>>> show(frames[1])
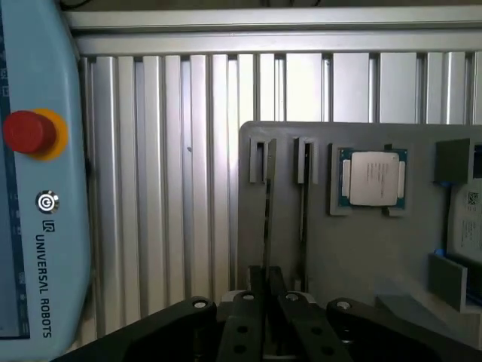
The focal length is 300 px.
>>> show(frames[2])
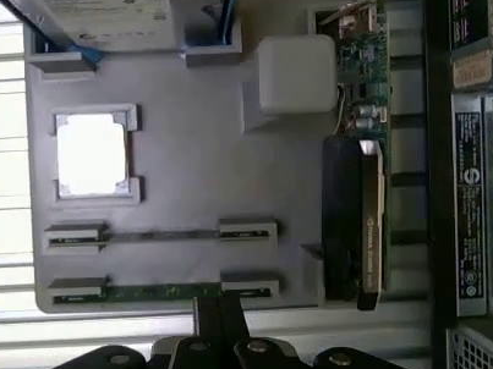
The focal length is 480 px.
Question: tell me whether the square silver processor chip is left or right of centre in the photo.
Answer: left

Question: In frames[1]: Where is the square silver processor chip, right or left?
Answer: right

